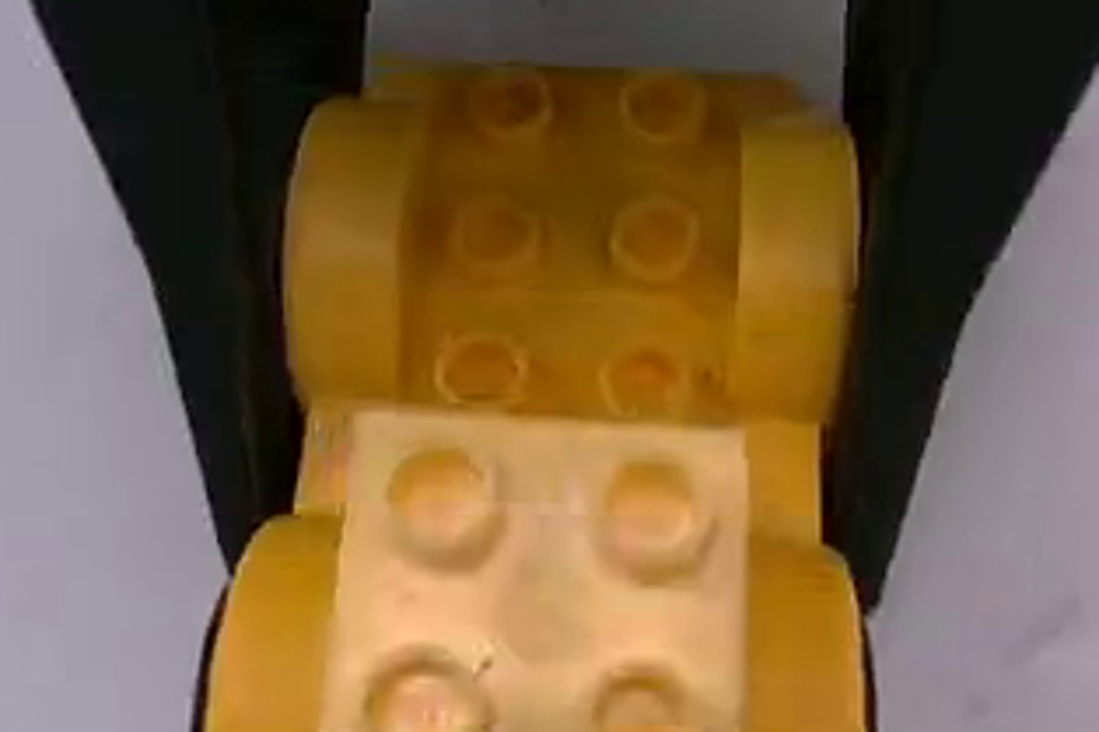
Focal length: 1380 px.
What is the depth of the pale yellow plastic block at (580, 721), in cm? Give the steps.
True size ≈ 3.1 cm
Opposite edges: (323, 709), (739, 729)
Size in the image = √((739 - 323)² + (729 - 709)²) = 416 px
Distance from the camera = focal length × true size / size in the image = 1380 × 3.1 / 416 = 10.3 cm
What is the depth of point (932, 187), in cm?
11.2
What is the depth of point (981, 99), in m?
0.11
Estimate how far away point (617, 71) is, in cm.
13.5
